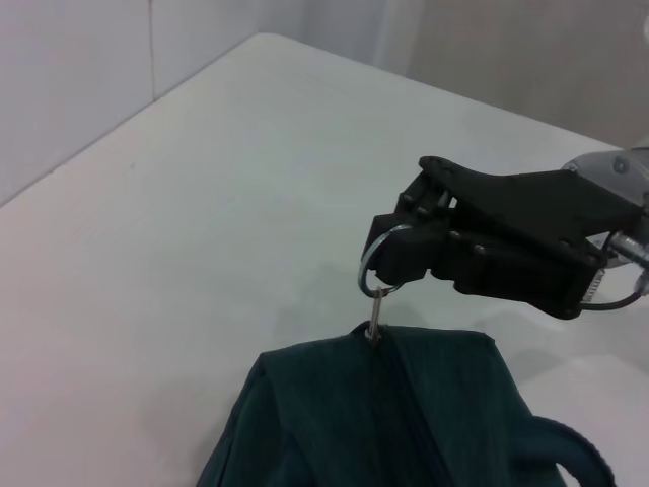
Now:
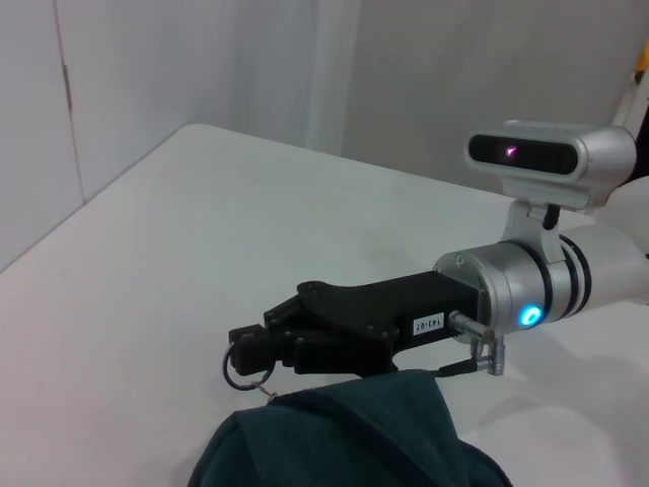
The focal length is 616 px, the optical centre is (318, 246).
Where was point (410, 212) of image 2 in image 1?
[484, 143]
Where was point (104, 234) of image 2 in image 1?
[173, 133]
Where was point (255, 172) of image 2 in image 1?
[326, 87]
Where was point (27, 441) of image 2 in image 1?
[93, 320]
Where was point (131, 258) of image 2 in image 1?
[198, 159]
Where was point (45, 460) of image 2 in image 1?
[109, 339]
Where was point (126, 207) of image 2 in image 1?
[195, 108]
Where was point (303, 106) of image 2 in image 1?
[375, 29]
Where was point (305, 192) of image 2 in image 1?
[377, 112]
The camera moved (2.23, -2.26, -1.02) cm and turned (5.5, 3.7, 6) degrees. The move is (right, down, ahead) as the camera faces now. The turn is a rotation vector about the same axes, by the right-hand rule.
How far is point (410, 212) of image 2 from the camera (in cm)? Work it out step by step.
Same point in image 1: (484, 143)
Lens distortion: small
With the camera's turn undone = (484, 143) rotated by (-5.5, -3.7, -6) degrees = (432, 190)
Parallax in x = 432 - 410 = 22 px
Pixels from centre = 432 - 318 = 114 px
Depth = (focal length * move right - pixels from centre * move ahead) / parallax = (616 * 2.23 - 114 * (-1.02)) / 22 = (1373.68 - (-116.28)) / 22 = 1489.96 / 22 = 67.7 cm
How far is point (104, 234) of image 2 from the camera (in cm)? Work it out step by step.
Same point in image 1: (173, 133)
Lens distortion: small
With the camera's turn undone = (173, 133) rotated by (-5.5, -3.7, -6) degrees = (124, 210)
Parallax in y = 210 - 234 = -24 px
Pixels from centre = 210 - 246 = -36 px
Depth = (focal length * move down - pixels from centre * move ahead) / parallax = (616 * (-2.26) - (-36) * (-1.02)) / (-24) = (-1392.16 - 36.72) / (-24) = -1428.88 / (-24) = 59.5 cm
